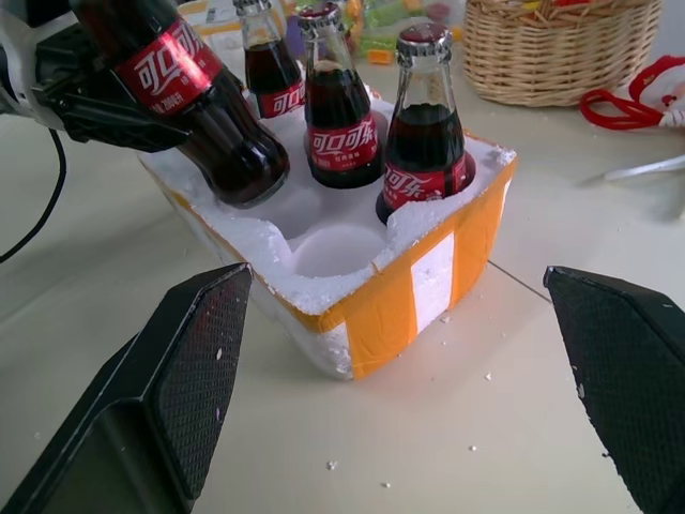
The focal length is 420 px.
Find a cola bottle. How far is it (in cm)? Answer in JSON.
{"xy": [157, 56], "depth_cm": 20.6}
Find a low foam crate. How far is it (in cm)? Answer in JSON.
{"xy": [353, 286], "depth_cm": 20.8}
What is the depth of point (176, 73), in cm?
21.3
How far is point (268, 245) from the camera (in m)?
0.244
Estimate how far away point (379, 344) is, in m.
0.257
